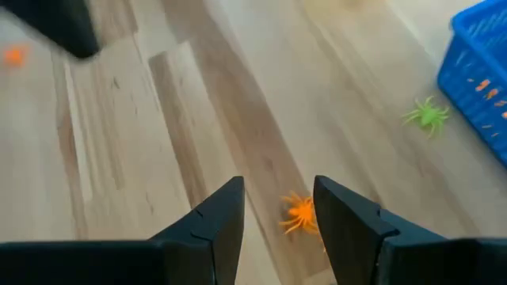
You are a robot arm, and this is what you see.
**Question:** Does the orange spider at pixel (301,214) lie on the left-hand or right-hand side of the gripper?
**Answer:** Right

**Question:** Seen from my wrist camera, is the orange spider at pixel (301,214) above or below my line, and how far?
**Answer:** Down: 5.7cm

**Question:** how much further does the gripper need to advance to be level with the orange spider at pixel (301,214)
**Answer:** 6.0cm

